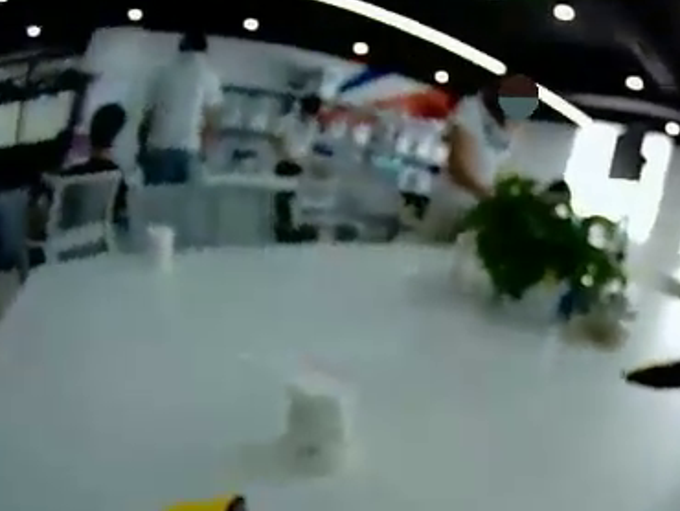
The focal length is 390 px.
The distance separating the surface at x=416, y=267 and the surface at x=184, y=293 is roughly 0.63 metres.
Of the surface at x=416, y=267 and the surface at x=241, y=45, the one farther from the camera is the surface at x=241, y=45.
The scene depth at the surface at x=184, y=293 is 0.72 metres.
Relative to the camera, the surface at x=320, y=383 sits at a depth of 0.34 metres.
In this image, the depth of the surface at x=311, y=173 is roughly 2.91 metres.
Between the surface at x=250, y=39 and the surface at x=651, y=50, the more distant from the lens is the surface at x=250, y=39.
